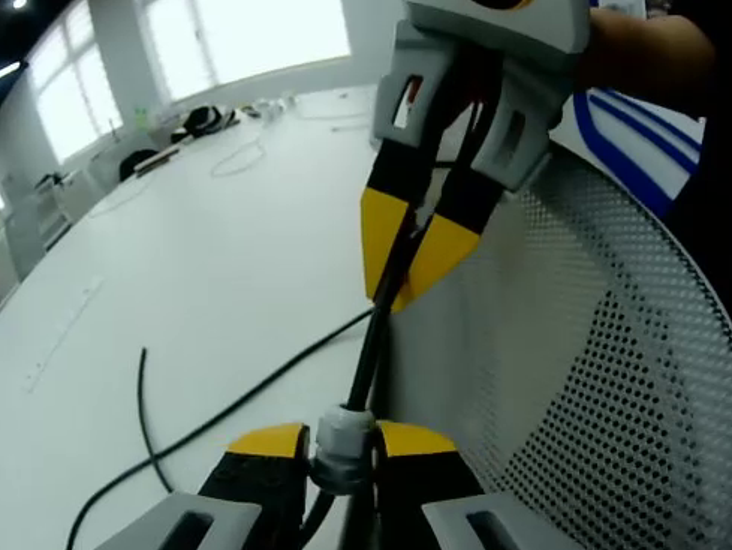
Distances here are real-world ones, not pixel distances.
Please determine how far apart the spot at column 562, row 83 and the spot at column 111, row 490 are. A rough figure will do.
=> 19 inches
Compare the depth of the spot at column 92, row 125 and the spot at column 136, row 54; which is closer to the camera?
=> The spot at column 136, row 54
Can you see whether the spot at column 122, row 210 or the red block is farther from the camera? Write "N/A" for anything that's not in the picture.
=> N/A
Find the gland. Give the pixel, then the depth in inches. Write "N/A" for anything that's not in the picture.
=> column 337, row 456, 4 inches
